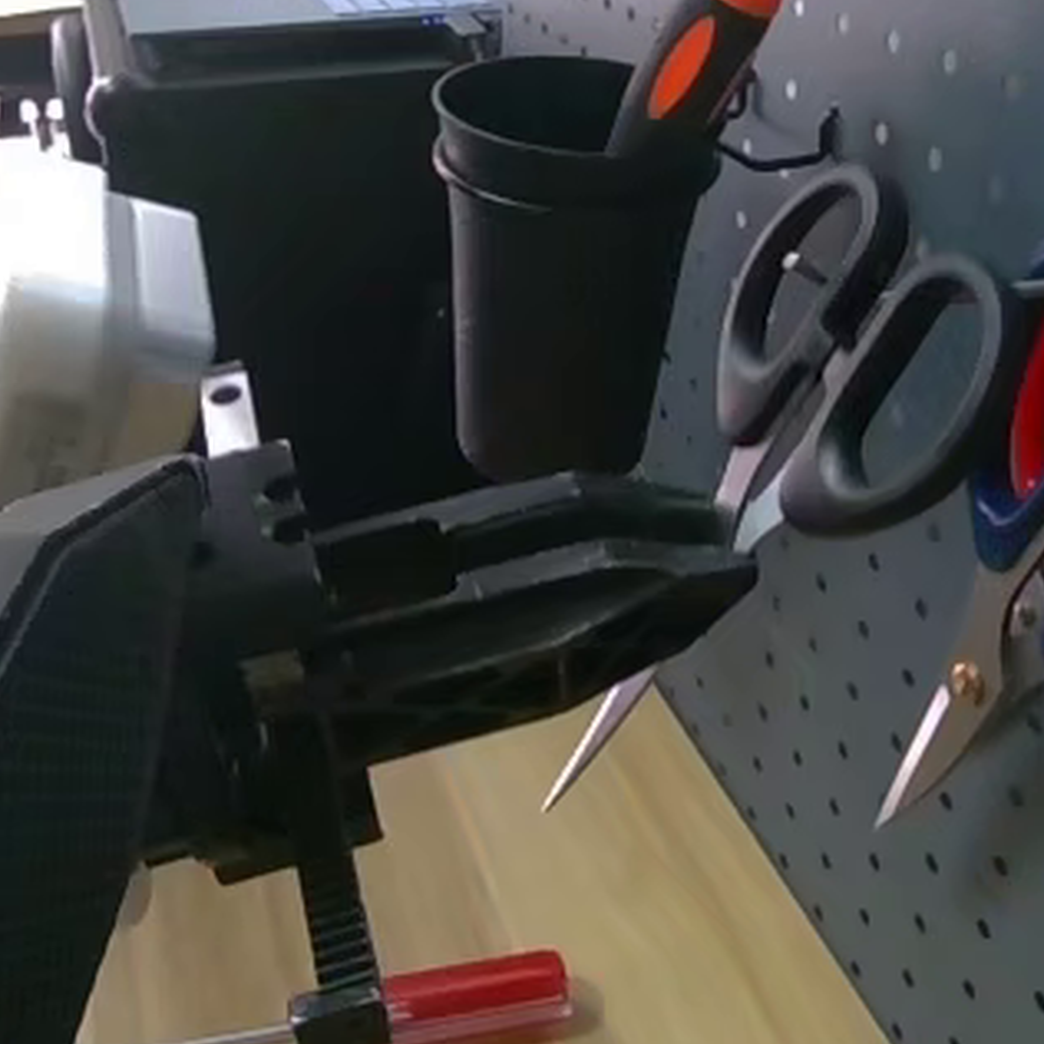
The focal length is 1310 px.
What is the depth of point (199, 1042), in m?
0.40
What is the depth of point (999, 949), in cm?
33.9
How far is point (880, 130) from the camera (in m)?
0.35
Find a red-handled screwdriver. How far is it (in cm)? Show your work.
Pixel: (688, 77)
Edge pixels: (658, 37), (738, 78)
Apparent span = √((738 - 658)² + (78 - 37)²) = 90 px
Physical span ≈ 2.3 cm
Distance = focal length × physical span / apparent span = 1310 × 2.3 / 90 = 33.5 cm
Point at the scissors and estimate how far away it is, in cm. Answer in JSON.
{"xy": [761, 401], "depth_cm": 31.7}
